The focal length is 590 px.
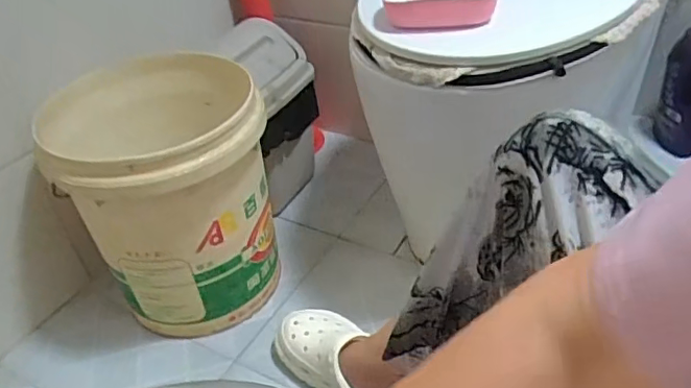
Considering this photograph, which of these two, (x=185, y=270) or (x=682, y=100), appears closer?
(x=185, y=270)

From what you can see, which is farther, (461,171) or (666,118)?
(666,118)

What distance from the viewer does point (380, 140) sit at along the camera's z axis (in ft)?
2.699

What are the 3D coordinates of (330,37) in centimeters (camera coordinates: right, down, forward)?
(-2.9, -30.0, 113.1)

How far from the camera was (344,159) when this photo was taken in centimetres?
127.2

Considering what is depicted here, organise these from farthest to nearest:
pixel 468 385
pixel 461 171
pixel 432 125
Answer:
pixel 461 171 > pixel 432 125 > pixel 468 385

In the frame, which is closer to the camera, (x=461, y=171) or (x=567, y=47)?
(x=567, y=47)

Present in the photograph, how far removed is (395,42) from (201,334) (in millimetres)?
547

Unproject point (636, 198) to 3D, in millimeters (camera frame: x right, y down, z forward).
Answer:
(213, 3, 434)

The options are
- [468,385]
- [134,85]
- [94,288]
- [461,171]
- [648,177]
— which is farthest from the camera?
[94,288]

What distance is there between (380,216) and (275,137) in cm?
25.8

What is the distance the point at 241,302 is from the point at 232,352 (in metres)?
0.075

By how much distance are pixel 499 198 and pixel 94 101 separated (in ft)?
2.117

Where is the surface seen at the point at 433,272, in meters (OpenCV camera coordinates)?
(0.088, 0.079, 0.592)

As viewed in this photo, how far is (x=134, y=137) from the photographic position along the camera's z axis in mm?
920

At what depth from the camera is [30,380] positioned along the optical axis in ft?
2.899

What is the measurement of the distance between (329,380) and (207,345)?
8.91 inches

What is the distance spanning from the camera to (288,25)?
112.5cm

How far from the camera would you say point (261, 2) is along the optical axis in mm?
1139

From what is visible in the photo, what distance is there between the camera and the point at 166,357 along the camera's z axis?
35.59 inches

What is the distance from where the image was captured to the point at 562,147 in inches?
18.06

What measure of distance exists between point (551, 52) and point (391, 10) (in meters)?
0.180

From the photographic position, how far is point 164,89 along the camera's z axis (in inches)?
36.09
